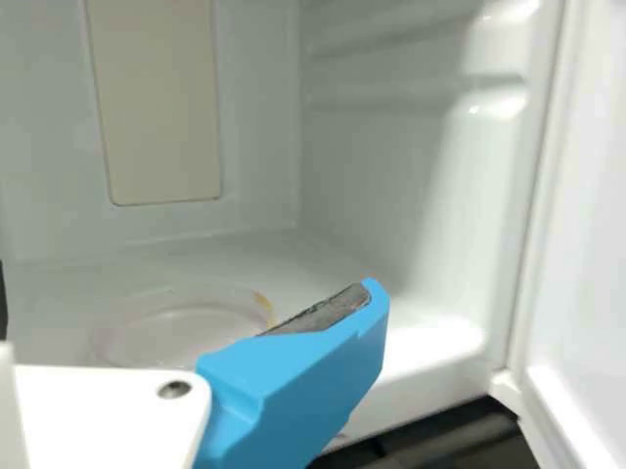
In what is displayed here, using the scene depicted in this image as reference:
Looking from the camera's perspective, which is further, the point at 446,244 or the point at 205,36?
the point at 205,36

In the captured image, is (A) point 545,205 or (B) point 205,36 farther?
(B) point 205,36

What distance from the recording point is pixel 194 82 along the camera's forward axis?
38.8 cm

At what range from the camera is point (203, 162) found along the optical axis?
1.351 feet

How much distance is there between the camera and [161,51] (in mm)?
372

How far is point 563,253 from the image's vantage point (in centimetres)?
21.4

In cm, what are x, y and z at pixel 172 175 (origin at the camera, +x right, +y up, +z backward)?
(-12.9, 5.4, -40.6)

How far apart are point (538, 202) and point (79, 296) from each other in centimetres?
30.3

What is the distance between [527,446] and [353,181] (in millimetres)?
222

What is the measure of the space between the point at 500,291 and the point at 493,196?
0.176 feet

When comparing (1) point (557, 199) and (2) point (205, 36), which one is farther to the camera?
(2) point (205, 36)

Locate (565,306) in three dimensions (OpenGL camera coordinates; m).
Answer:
(0.123, -0.035, -0.215)

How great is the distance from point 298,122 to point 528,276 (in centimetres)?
27.4

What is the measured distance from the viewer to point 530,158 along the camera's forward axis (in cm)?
22.2

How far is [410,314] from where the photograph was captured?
297 millimetres

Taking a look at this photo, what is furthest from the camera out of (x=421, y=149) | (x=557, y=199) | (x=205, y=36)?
(x=205, y=36)

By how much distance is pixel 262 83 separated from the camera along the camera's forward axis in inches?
16.14

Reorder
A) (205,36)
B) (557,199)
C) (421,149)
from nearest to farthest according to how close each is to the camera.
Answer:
(557,199)
(421,149)
(205,36)

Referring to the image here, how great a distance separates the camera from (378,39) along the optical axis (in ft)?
1.025

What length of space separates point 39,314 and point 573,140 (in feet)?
1.081

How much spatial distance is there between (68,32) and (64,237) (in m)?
0.169

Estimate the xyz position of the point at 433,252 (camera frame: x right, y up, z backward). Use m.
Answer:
(0.079, -0.012, -0.289)

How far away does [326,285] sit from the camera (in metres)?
0.339
